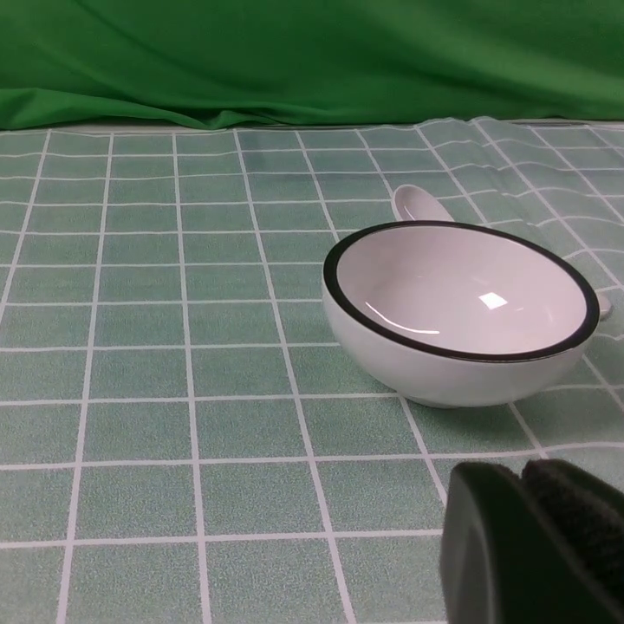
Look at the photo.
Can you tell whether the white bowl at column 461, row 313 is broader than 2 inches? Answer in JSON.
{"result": true}
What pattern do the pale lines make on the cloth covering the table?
A grid of squares
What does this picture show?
A white bowl with a black rim sits on a green and white checked cloth, with a white spoon partly hidden behind it and a green cloth in the background.
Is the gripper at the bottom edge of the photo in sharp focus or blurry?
The gripper at the bottom edge looks blurry.
